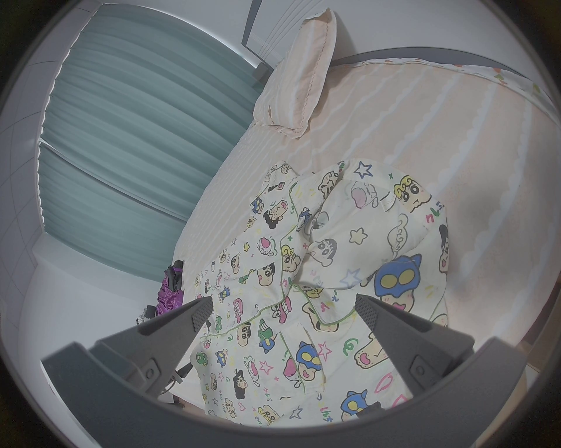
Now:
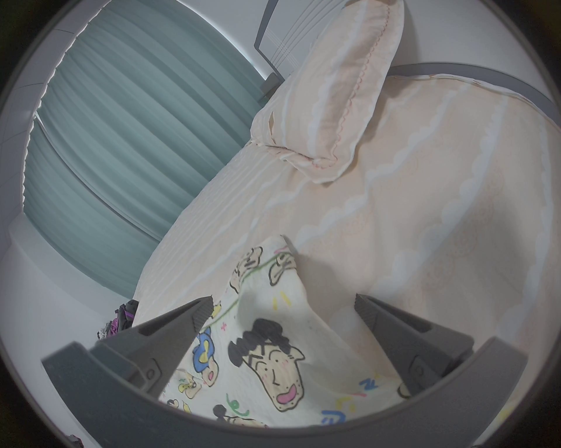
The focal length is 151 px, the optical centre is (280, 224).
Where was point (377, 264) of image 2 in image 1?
[310, 155]
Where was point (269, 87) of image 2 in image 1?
[260, 75]
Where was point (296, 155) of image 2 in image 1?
[285, 129]
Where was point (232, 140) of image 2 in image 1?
[235, 123]
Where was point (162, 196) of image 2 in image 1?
[183, 180]
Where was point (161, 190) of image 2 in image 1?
[181, 176]
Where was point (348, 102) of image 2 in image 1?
[306, 99]
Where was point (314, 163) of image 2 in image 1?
[294, 131]
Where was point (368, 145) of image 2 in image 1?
[316, 118]
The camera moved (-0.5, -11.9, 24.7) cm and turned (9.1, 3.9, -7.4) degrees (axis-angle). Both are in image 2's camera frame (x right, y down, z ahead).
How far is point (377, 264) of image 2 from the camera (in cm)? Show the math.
Match in image 1: (310, 155)
Lens distortion: too large to triangulate
Estimated depth ≈ 8.8 cm
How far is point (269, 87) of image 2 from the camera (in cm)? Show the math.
Match in image 1: (260, 75)
Lens distortion: too large to triangulate
Estimated depth ≈ 82.4 cm
